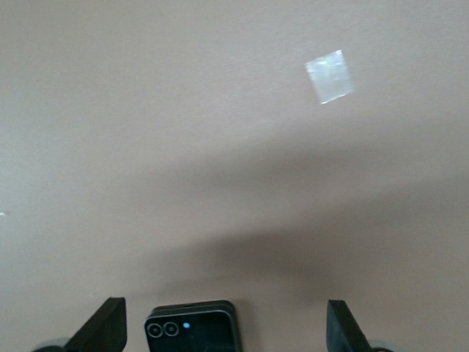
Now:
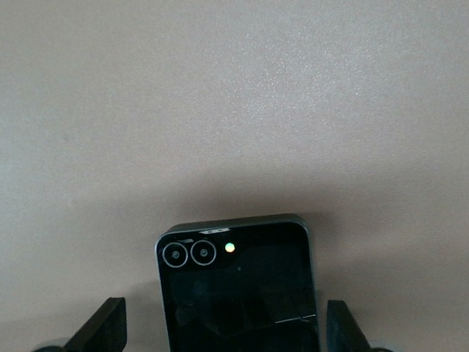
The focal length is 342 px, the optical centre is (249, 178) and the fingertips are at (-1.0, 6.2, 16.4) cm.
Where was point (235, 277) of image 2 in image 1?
[190, 342]
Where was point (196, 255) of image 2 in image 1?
[167, 330]
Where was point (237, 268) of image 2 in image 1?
[191, 337]
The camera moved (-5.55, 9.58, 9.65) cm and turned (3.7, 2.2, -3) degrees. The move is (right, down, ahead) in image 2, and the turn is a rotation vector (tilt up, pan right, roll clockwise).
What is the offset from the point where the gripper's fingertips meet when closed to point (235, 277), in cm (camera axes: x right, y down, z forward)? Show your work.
In image 1: (190, 342)
Lens distortion: small
Without the rotation = (190, 342) rotated by (-3.7, -2.2, 3) degrees = (165, 368)
Disparity in y = 368 - 277 = 91 px
Pixels from centre = 368 - 178 = 190 px
Depth = (focal length * move down - pixels from centre * move ahead) / disparity = (342 * 9.58 - 190 * 9.65) / 91 = (3276.36 - 1833.5) / 91 = 1442.86 / 91 = 15.9 cm
Right of the camera = (x - centre x) * depth / focal length = (235 - 249) * 15.9 / 342 = -0.7 cm
Down from the camera = (y - centre y) * depth / focal length = (277 - 178) * 15.9 / 342 = 4.6 cm
Offset = (right, down, depth) - fingertips = (-0.7, 4.6, 15.9) - (-1.0, 6.2, 16.4) = (0.3, -1.6, -0.5) cm
Would closing now pinch that exact spot? maybe
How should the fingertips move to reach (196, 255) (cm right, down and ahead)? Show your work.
In image 1: (167, 330)
Lens distortion: small
Without the rotation = (167, 330) rotated by (-3.7, -2.2, 3) degrees = (141, 354)
Disparity in y = 354 - 255 = 99 px
Pixels from centre = 354 - 178 = 176 px
Depth = (focal length * move down - pixels from centre * move ahead) / disparity = (342 * 9.58 - 176 * 9.65) / 99 = (3276.36 - 1698.4) / 99 = 1577.96 / 99 = 15.9 cm
Right of the camera = (x - centre x) * depth / focal length = (196 - 249) * 15.9 / 342 = -2.5 cm
Down from the camera = (y - centre y) * depth / focal length = (255 - 178) * 15.9 / 342 = 3.6 cm
Offset = (right, down, depth) - fingertips = (-2.5, 3.6, 15.9) - (-1.0, 6.2, 16.4) = (-1.5, -2.6, -0.5) cm
Would closing now pinch that exact spot? no
